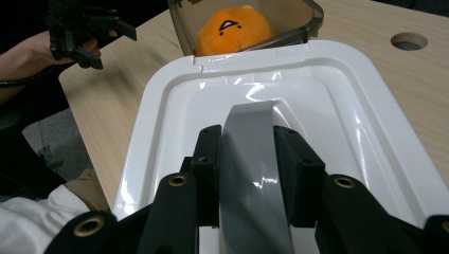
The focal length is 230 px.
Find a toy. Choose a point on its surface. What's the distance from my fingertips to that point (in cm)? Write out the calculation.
Where the fingertips would meet: pixel (242, 144), depth: about 11.2 cm
Toy: pixel (237, 28), depth: about 31.3 cm
Forward = object depth - fingertip depth = 31.3 - 11.2 = 20.1 cm
Right of the fingertips: about 1.0 cm
Down from the fingertips: about -14.4 cm
Straight-line distance = sqrt(forward^2 + right^2 + down^2) = sqrt(20.1^2 + 1.0^2 + (-14.4)^2) = 24.7 cm
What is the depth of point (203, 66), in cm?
18.0
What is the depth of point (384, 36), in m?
0.39
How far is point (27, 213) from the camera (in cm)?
39.8
